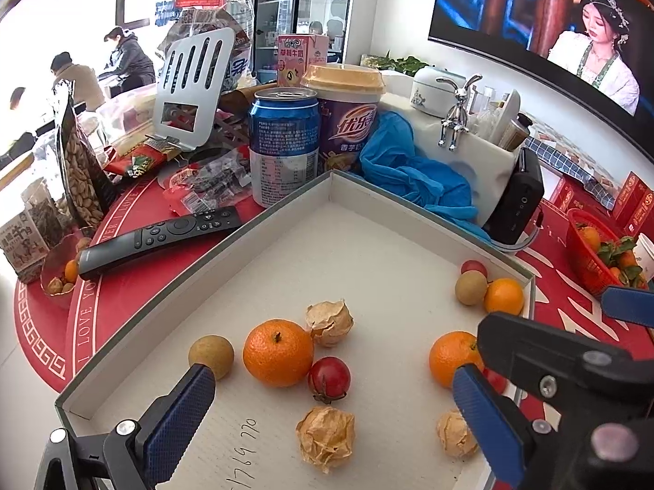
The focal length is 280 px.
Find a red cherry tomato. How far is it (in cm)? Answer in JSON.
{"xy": [330, 378], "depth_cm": 14.0}
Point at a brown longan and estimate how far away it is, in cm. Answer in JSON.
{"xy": [210, 357], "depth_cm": 13.8}
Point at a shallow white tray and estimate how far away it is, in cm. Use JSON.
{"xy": [294, 192], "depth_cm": 22.1}
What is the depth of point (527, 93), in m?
1.11
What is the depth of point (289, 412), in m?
0.14
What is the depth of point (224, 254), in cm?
18.3
